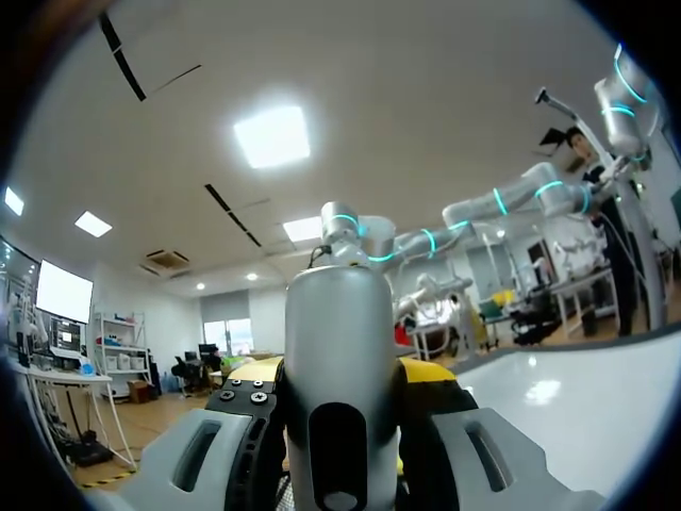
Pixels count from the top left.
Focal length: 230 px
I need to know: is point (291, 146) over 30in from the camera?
Yes

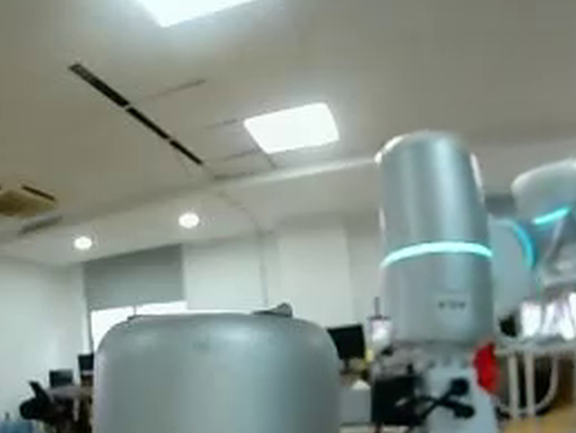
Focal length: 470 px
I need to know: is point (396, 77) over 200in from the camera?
No

